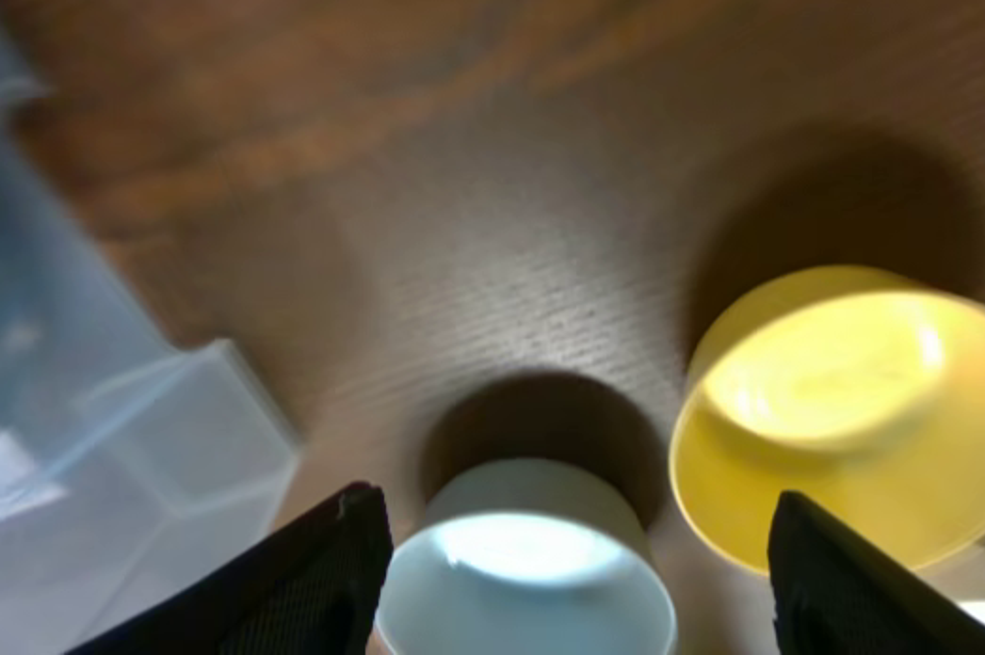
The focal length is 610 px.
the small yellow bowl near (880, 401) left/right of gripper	right
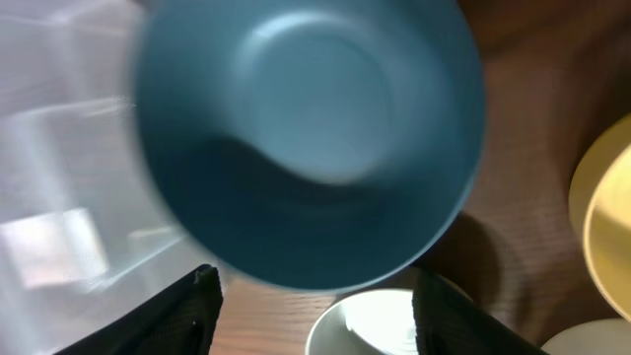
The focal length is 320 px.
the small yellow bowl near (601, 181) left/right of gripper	right
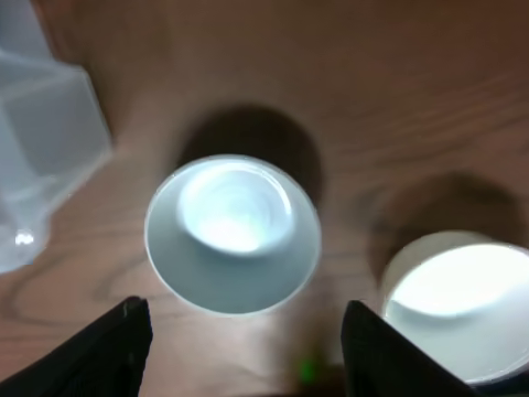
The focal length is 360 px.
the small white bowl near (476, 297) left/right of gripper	right
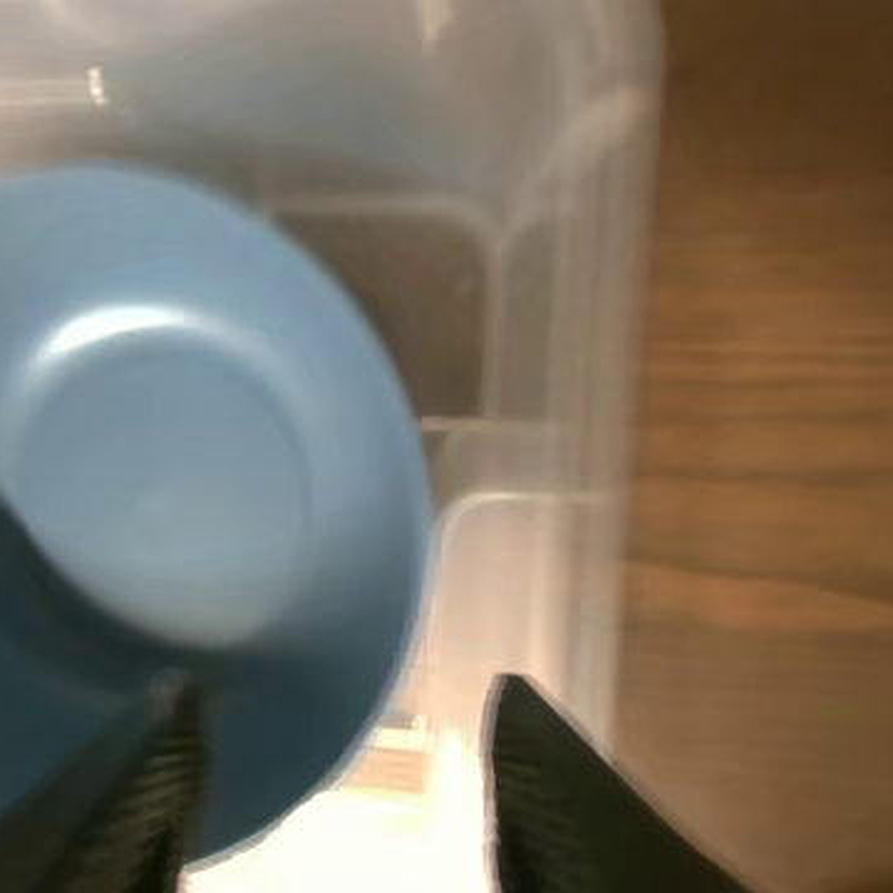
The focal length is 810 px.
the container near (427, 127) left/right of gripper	right
